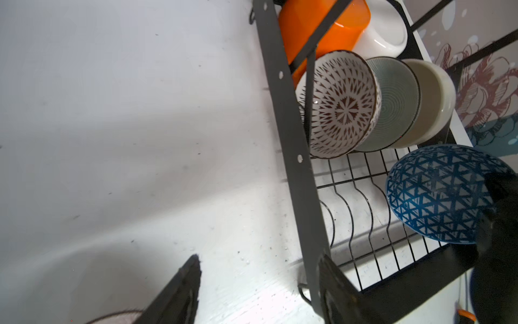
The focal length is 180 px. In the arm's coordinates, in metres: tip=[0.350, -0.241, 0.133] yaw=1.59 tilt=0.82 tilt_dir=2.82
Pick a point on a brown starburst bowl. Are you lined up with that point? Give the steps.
Brown starburst bowl: pixel (346, 88)
Spot straight below the gripper: (219, 239)
Gap right in the image ≈ 0.128 m
Gap up in the image ≈ 0.157 m
Image right, in the arm's axes = (cos(yaw), sin(yaw)) = (cos(1.59), sin(1.59)) = (-0.019, 1.000)
Image up, in the arm's axes = (-sin(yaw), cos(yaw)) = (-1.000, -0.019)
Move = gap right * image right + gap up * image up = 0.128 * (-0.019, 1.000) + 0.157 * (-1.000, -0.019) = (-0.159, 0.125) m
New position = tip + move = (0.350, -0.241) + (-0.159, 0.125) = (0.191, -0.116) m
Distance to move = sqrt((-0.159)^2 + 0.125^2) = 0.202 m
Lined up (within 0.02 m)? 0.202 >= 0.02, so no
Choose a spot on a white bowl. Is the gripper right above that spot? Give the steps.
White bowl: pixel (438, 88)
Spot straight below the gripper: (219, 239)
Gap right in the image ≈ 0.220 m
Gap up in the image ≈ 0.151 m
Image right, in the arm's axes = (cos(yaw), sin(yaw)) = (cos(1.59), sin(1.59)) = (-0.019, 1.000)
Image up, in the arm's axes = (-sin(yaw), cos(yaw)) = (-1.000, -0.019)
Move = gap right * image right + gap up * image up = 0.220 * (-0.019, 1.000) + 0.151 * (-1.000, -0.019) = (-0.155, 0.217) m
New position = tip + move = (0.350, -0.241) + (-0.155, 0.217) = (0.195, -0.024) m
Distance to move = sqrt((-0.155)^2 + 0.217^2) = 0.267 m
Lined up (within 0.02 m)? 0.267 >= 0.02, so no
